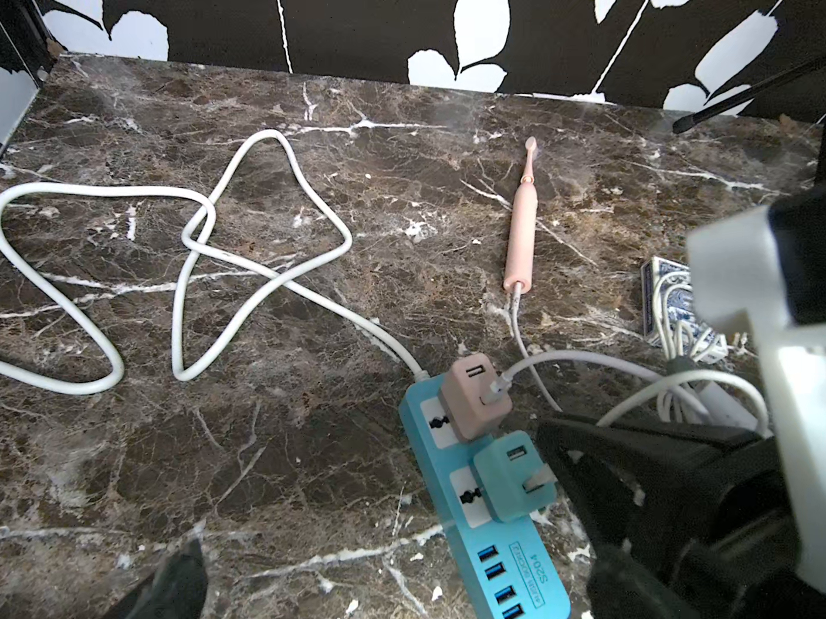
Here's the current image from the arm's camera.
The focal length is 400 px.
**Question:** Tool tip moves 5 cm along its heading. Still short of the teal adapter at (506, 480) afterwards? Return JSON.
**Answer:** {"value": true}

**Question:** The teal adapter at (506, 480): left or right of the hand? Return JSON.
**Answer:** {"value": "right"}

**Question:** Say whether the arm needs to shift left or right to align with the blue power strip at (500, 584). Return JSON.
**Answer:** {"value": "right"}

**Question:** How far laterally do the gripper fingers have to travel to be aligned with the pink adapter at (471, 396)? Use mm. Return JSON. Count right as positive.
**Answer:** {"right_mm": 50}

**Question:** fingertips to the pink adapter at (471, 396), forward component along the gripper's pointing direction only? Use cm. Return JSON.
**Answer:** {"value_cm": 13.7}

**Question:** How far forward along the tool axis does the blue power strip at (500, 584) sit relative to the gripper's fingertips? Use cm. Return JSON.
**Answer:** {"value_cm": 8.5}

